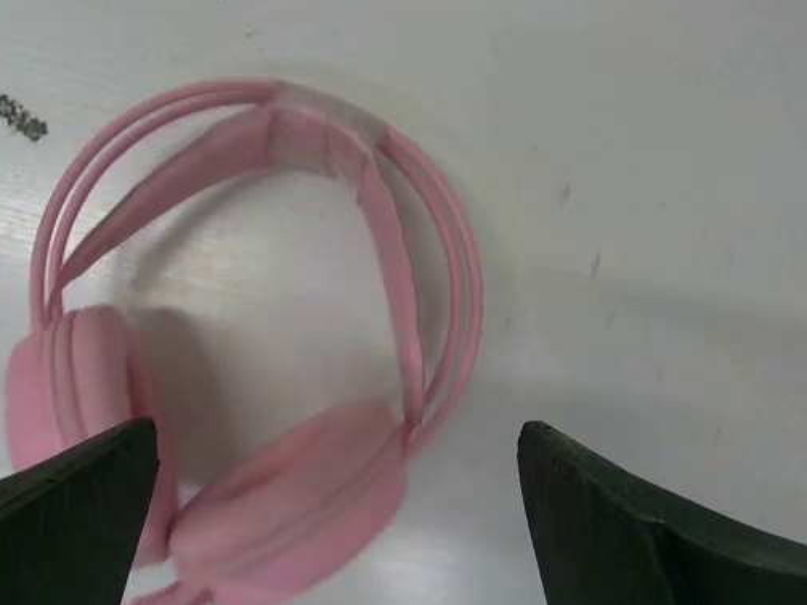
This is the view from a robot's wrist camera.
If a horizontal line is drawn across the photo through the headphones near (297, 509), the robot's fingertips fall above it.
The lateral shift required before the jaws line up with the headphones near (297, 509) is 15 mm left.
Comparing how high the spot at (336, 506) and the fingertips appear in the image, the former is lower.
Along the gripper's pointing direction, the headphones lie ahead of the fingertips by 16 mm.
